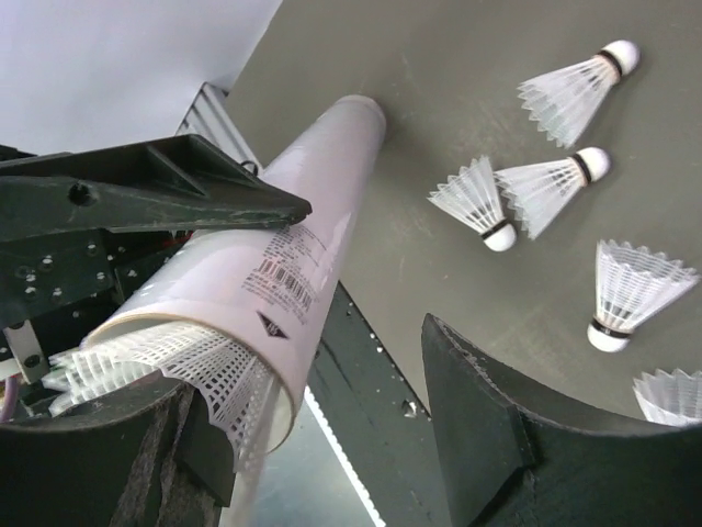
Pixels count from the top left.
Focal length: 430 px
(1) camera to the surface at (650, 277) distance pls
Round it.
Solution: Estimated at 28 centimetres.
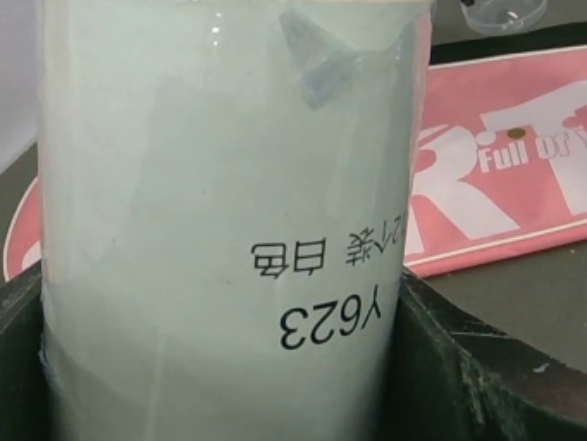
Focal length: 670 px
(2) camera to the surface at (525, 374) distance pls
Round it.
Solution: Estimated at 9 centimetres.
